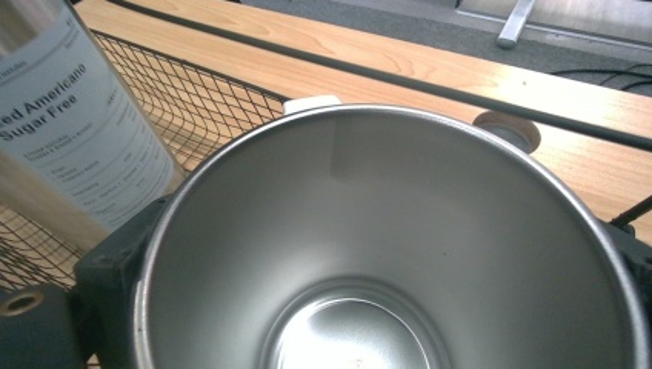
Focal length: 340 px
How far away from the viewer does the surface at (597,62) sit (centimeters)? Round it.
129
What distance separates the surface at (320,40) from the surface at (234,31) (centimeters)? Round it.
10
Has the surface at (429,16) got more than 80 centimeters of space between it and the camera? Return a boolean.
True
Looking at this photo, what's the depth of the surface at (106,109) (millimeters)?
164
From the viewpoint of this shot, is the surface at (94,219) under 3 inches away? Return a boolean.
False
